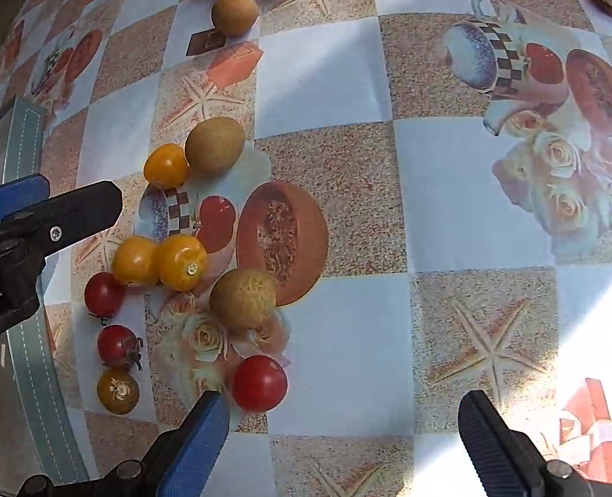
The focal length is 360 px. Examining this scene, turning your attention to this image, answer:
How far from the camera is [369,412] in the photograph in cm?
13.1

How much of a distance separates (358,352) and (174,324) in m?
0.087

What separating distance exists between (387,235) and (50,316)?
8.28 inches

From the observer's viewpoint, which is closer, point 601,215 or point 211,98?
point 601,215

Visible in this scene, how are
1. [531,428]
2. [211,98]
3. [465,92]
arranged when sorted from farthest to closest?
[211,98] → [465,92] → [531,428]

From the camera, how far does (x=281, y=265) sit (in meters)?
0.149

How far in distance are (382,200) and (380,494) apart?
4.91 inches

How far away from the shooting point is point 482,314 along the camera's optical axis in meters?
0.125

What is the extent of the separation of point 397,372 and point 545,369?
0.062m

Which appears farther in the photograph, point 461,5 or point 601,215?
point 461,5

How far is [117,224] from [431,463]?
19.3 centimetres

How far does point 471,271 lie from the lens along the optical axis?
12.8cm

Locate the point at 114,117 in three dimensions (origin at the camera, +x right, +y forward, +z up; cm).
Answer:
(-12.0, 19.1, 8.5)

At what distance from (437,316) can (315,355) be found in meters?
0.051

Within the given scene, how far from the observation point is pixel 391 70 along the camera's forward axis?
0.148 metres

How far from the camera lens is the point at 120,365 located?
5.86 inches

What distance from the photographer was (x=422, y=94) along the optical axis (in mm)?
143

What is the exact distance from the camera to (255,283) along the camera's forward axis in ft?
0.428

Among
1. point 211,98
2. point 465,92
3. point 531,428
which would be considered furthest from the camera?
point 211,98

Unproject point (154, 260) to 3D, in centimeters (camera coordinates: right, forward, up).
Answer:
(-6.6, 14.8, -0.3)

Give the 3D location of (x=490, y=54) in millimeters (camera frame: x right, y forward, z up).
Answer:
(83, 137, 97)

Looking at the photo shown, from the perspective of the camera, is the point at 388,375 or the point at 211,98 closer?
the point at 388,375

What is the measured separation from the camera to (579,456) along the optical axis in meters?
0.101
